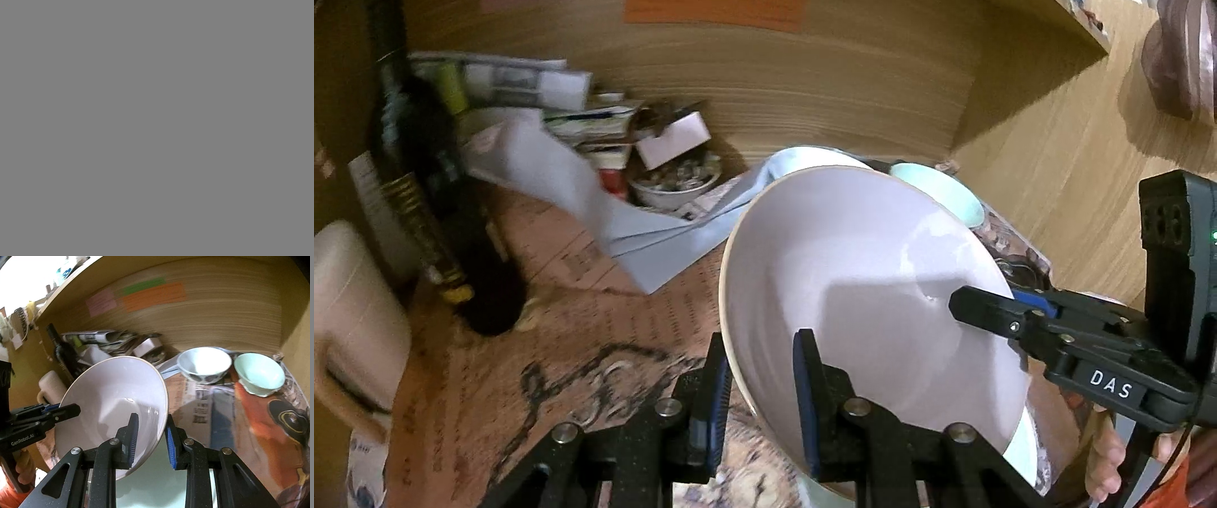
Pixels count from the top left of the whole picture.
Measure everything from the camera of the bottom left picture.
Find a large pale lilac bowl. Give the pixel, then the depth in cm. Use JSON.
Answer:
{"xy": [114, 407], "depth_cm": 17.1}

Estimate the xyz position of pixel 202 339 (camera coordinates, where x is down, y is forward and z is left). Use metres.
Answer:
(-0.135, 0.367, -0.151)

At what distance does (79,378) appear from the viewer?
6.44 inches

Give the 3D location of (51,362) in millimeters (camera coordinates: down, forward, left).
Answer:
(-78, 351, 381)

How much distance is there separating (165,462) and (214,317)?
378 millimetres

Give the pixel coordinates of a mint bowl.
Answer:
(260,372)

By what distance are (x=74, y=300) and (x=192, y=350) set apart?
0.449m

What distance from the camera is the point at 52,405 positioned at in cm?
14.4

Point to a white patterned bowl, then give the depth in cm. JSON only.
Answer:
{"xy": [204, 366], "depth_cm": 35.3}

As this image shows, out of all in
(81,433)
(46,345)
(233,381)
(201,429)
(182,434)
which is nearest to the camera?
(182,434)

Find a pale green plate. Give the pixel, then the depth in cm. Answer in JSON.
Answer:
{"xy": [153, 493], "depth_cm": 13.1}

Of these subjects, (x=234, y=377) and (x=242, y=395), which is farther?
(x=234, y=377)

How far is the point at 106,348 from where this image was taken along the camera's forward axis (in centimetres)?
36.0

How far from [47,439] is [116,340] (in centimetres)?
39.8

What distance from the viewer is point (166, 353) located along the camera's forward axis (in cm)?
42.3

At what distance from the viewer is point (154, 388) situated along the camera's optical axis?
13.6 cm

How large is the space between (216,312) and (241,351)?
146mm

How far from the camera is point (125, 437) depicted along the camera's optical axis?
8.0 centimetres

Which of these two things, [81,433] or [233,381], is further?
[233,381]

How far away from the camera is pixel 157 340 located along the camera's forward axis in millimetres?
403

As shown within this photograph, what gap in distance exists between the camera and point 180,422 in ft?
0.768
